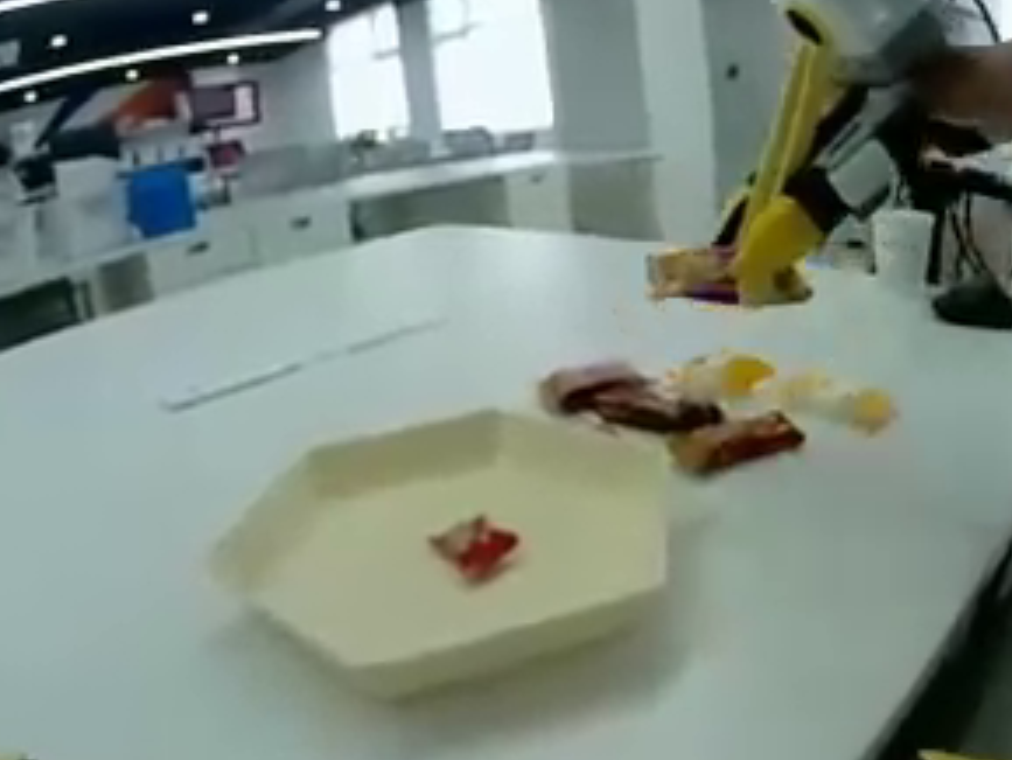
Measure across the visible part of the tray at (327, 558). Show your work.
Physical span ≈ 20.5 cm
Opposite edges: (241, 596), (663, 507)
Span in the image = √((663 − 241)² + (596 − 507)²) = 431 px
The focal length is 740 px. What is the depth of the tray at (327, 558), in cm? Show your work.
Depth = focal length × physical span ÷ span in the image = 740 × 20.5 ÷ 431 = 35.2 cm
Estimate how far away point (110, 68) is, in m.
5.24
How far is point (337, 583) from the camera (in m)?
0.34
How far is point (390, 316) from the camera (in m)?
0.81
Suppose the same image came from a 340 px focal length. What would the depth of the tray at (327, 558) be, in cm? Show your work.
Depth = focal length × physical span ÷ span in the image = 340 × 20.5 ÷ 431 = 16.2 cm
